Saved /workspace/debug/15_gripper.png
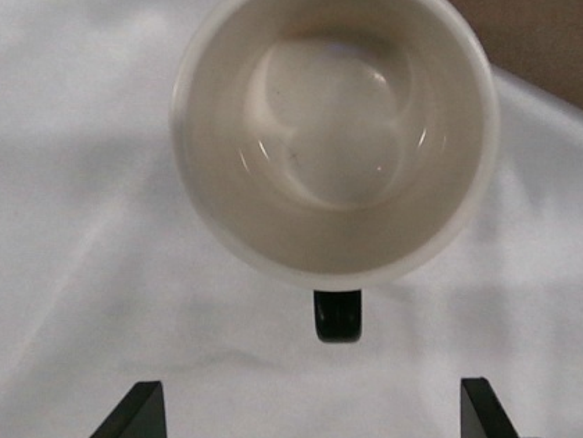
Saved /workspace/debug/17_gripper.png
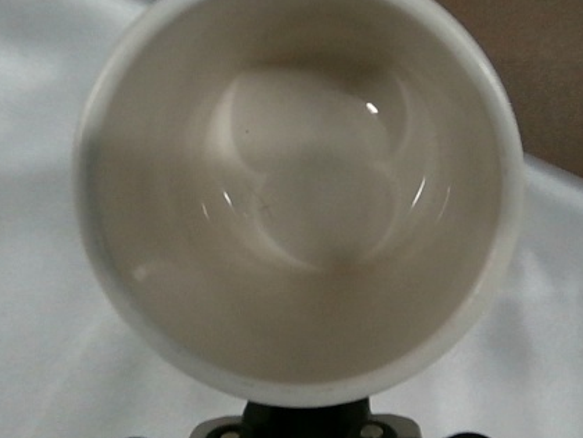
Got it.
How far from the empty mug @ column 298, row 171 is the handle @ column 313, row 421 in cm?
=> approx. 8.2 cm
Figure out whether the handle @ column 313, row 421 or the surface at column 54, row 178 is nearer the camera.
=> the handle @ column 313, row 421
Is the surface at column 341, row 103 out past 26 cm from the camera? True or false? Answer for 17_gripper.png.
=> false
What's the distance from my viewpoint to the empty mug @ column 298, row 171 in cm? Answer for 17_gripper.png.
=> approx. 18.6 cm
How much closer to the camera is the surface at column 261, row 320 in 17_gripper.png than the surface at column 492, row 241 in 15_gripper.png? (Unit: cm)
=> 8.1 cm
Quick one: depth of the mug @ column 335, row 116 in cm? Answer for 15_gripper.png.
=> approx. 23.7 cm
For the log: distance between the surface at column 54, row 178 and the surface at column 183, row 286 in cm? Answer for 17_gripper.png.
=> approx. 11.1 cm
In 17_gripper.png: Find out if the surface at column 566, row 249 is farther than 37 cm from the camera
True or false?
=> false
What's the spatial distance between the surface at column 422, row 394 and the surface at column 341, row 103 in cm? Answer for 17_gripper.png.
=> approx. 13.5 cm
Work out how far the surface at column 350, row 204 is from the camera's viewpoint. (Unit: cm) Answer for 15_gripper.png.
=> approx. 24.3 cm
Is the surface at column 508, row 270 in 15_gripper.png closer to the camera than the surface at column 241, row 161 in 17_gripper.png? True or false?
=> false
